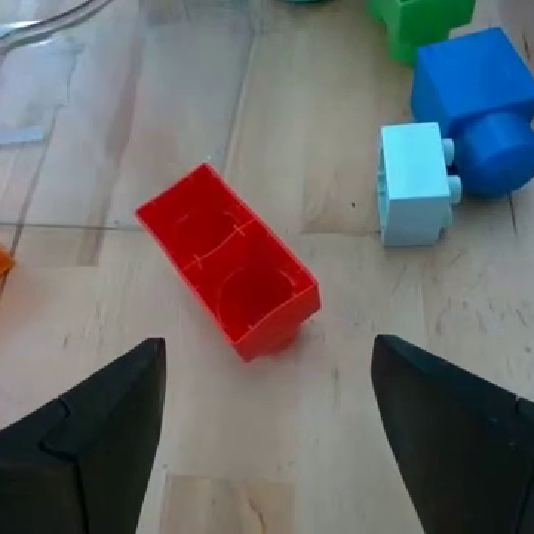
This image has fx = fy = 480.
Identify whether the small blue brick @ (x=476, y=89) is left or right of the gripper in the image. For the small blue brick @ (x=476, y=89), it's right.
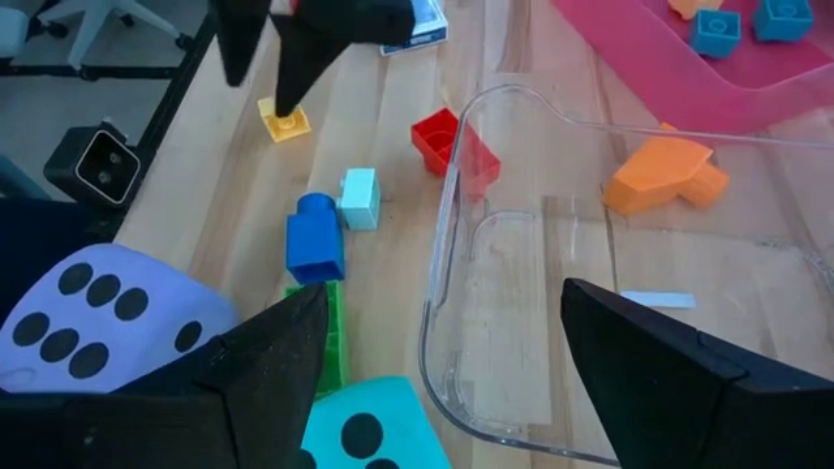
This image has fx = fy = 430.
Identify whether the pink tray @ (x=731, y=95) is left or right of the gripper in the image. For the pink tray @ (x=731, y=95), it's right.
